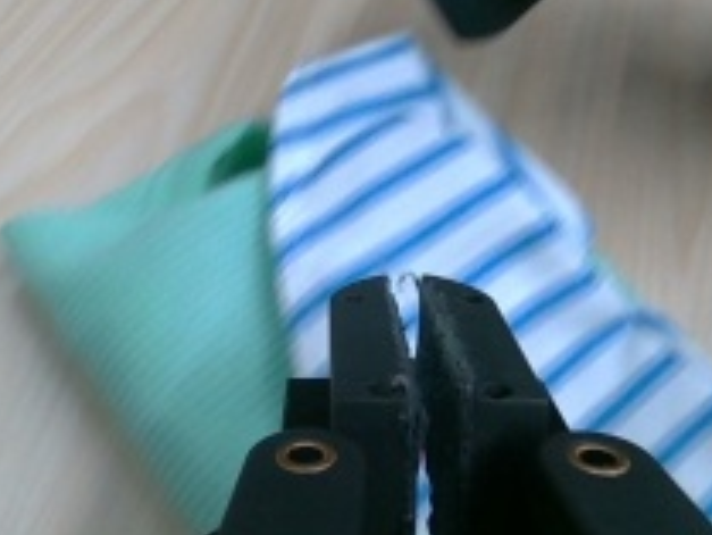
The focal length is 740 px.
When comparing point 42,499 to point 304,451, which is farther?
point 42,499

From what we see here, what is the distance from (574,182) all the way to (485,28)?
8.1 cm

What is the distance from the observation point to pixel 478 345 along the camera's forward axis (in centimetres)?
8.6

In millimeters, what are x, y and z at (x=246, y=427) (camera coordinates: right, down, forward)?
(-21, 30, 139)

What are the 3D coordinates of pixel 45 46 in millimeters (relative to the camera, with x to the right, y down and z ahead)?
(-97, -69, 230)

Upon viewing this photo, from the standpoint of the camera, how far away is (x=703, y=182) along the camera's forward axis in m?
0.255

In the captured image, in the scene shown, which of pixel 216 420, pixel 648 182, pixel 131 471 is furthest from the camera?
pixel 648 182

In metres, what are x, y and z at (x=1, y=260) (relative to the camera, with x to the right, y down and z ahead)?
(-0.090, -0.002, 0.185)

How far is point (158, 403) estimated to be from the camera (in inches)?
5.80

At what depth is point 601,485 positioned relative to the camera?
67mm

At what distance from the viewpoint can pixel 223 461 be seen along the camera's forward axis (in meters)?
0.138

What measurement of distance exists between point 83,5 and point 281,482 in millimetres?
223

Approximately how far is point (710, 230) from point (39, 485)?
211mm

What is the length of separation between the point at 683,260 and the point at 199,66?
165 mm

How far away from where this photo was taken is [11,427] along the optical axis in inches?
6.39

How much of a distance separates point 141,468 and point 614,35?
23.8 cm

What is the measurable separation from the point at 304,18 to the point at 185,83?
55 mm

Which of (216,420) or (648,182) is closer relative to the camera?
(216,420)

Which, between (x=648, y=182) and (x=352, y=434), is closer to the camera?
(x=352, y=434)

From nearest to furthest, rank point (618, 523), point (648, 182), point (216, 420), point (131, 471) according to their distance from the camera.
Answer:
point (618, 523) < point (216, 420) < point (131, 471) < point (648, 182)

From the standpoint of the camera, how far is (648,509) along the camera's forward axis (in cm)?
6.3

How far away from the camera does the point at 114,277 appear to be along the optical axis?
155 mm

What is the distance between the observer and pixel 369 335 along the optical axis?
0.089 meters
